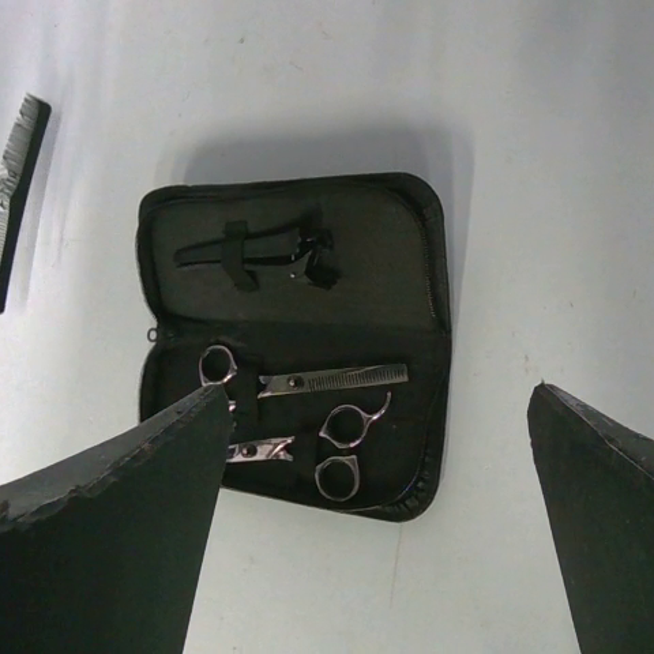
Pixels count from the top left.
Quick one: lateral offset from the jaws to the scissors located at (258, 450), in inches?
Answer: 2.9 inches to the left.
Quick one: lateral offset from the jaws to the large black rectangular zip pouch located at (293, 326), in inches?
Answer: 2.1 inches to the left.
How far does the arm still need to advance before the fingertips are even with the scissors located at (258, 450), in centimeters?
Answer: About 8.8 centimeters.
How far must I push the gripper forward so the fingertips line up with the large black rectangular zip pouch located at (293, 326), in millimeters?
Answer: About 149 millimeters.
